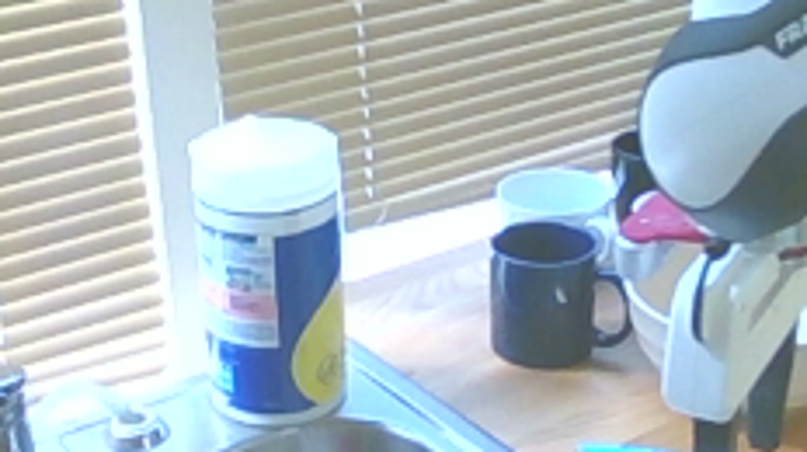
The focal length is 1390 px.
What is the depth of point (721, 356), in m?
0.698
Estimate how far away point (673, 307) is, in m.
0.708
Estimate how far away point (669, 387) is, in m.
0.719
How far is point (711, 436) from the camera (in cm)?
76.5
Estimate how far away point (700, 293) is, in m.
0.690
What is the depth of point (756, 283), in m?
0.717
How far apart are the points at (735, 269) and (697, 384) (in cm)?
6.2
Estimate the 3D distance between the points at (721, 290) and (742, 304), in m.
0.014
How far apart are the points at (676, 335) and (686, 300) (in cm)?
2.5
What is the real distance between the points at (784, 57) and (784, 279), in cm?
25.4
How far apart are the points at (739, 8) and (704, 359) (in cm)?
17.6
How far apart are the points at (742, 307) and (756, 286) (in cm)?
2.2
